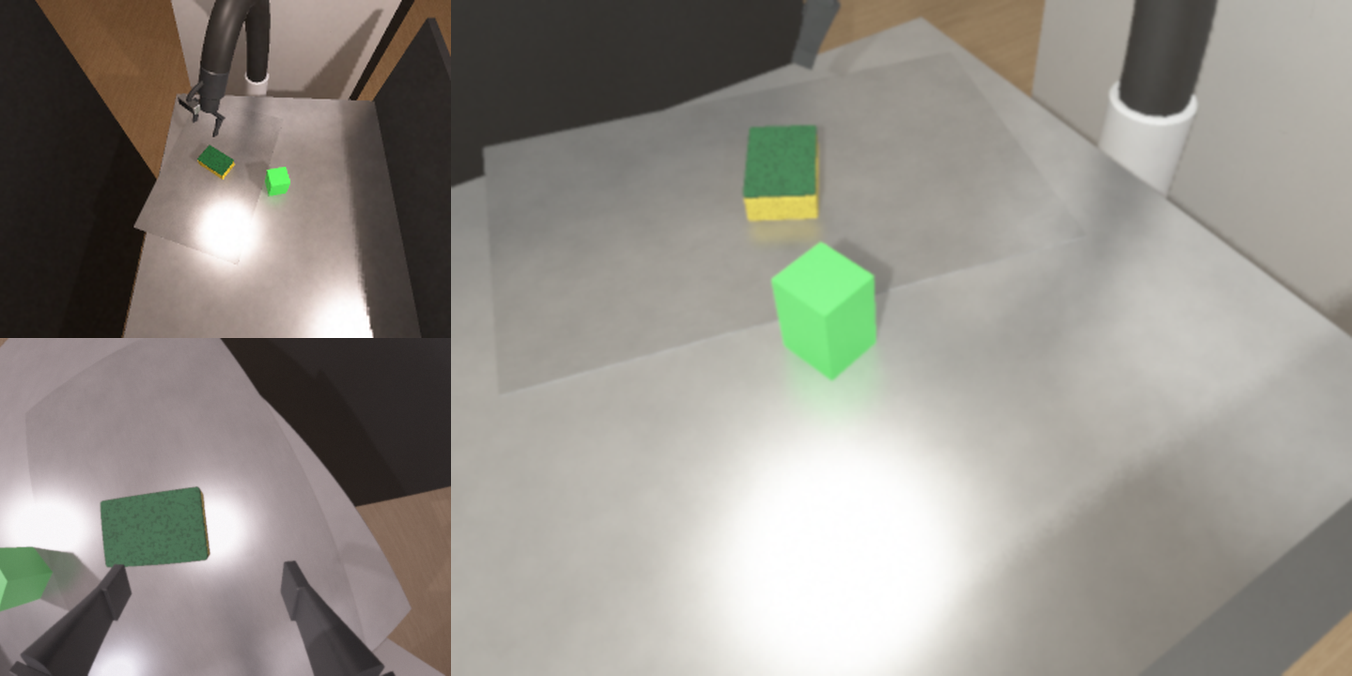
What distance separates the sponge at (155, 528) from the camera (centimeters)?
=> 19.2 centimetres
Which is farther out, the block at (13, 576) or the point at (85, 429)?
=> The point at (85, 429)
Tell me the distance between the sponge at (155, 528) and the point at (169, 632). (Unit: centimeters)
=> 12.0 centimetres
